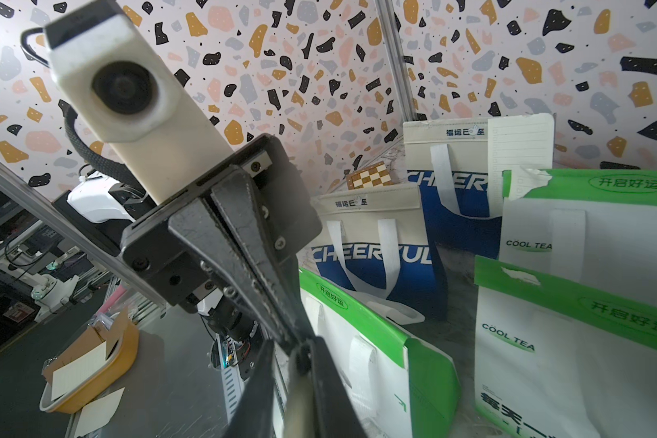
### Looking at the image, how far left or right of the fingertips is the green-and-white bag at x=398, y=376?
96 mm right, more or less.

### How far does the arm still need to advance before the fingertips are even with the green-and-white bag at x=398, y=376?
97 mm more.

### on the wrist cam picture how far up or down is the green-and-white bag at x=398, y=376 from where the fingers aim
It's 167 mm down.

